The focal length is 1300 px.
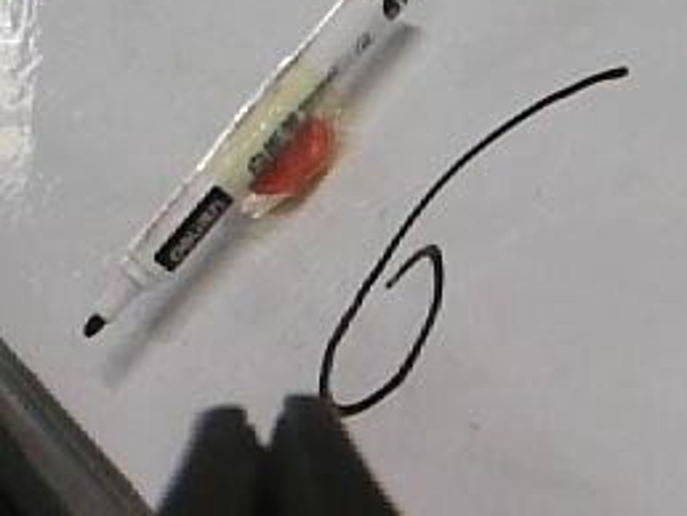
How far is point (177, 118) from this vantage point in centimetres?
43.6

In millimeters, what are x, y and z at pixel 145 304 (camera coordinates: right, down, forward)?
(-61, 14, 400)

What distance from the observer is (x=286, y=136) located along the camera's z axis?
0.376m

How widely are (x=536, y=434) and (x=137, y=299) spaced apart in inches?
6.08

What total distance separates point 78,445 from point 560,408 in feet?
0.514

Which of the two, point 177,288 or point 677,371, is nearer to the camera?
point 677,371

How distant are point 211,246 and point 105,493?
7.9cm

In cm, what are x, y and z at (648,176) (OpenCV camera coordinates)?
(7.1, -1.9, 30.8)

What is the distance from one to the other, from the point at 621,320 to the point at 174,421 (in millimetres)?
134

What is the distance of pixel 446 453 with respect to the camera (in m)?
0.306

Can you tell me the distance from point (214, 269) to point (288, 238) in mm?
28

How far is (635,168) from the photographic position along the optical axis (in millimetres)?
312

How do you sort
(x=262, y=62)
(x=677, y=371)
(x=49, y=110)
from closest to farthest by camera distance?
(x=677, y=371), (x=262, y=62), (x=49, y=110)

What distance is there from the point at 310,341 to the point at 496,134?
0.242ft

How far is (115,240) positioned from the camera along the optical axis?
0.424 m

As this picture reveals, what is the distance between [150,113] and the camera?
448 millimetres

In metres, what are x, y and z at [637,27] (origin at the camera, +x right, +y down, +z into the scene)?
(0.074, -0.058, 0.332)

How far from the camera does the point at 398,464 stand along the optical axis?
0.313 metres

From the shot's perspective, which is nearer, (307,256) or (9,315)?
(307,256)

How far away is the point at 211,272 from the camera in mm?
388

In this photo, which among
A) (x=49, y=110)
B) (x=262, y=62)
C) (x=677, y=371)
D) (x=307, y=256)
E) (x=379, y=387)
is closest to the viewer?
(x=677, y=371)

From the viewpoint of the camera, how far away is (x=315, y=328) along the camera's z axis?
1.146ft

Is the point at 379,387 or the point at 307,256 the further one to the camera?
the point at 307,256
